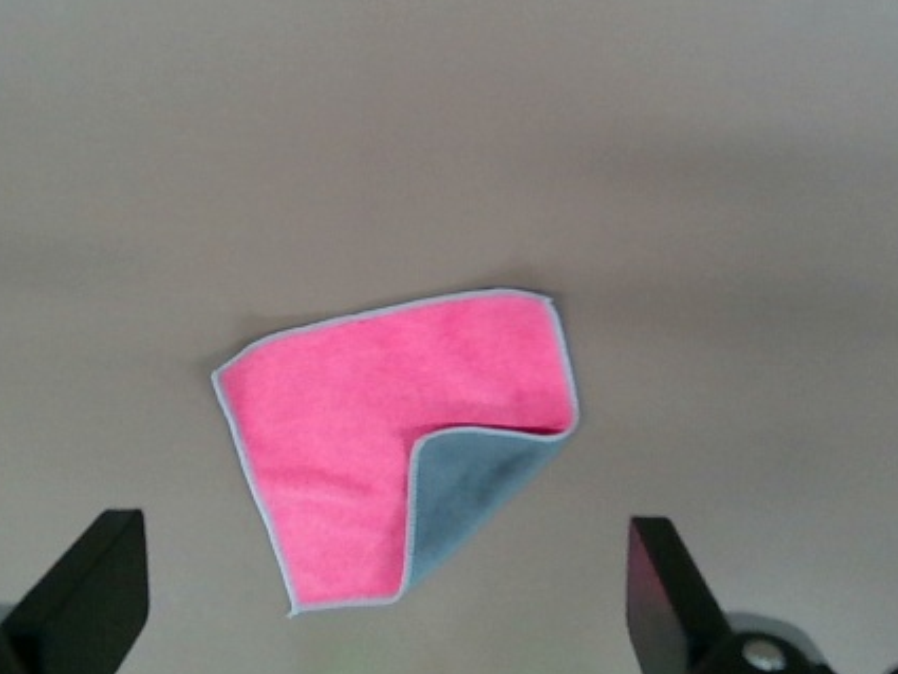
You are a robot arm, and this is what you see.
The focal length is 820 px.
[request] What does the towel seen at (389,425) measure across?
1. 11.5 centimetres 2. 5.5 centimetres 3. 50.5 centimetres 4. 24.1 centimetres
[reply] 4
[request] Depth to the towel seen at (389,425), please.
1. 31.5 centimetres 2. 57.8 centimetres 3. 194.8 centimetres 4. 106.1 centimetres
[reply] 2
